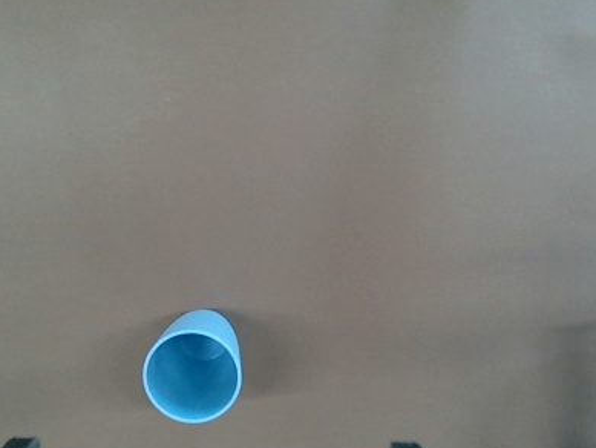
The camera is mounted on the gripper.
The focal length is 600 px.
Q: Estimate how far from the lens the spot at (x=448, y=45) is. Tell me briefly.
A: About 53.9 centimeters.
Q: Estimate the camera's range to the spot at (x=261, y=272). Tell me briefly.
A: Looks like 55.7 centimeters.
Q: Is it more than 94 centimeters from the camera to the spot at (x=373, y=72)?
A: no
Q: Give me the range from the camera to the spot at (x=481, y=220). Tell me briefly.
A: Maybe 56.3 centimeters.
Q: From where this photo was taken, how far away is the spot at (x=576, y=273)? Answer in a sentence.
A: It's roughly 57.6 centimeters from the lens.
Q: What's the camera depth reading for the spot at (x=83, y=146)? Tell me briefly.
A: Around 53.0 centimeters.
